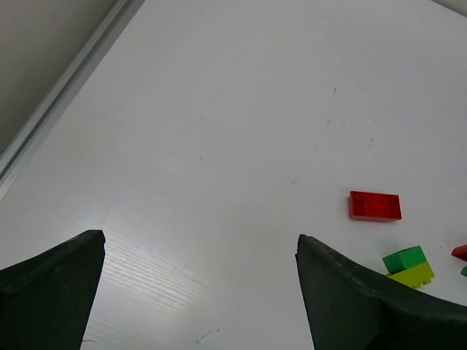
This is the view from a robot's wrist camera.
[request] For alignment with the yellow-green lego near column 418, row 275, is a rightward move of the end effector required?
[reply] Yes
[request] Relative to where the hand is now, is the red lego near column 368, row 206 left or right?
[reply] right
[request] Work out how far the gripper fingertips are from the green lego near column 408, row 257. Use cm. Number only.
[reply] 34.1
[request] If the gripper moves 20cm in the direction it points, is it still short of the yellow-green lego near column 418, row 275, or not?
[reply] No
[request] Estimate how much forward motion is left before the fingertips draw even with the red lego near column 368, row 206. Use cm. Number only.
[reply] 18.5
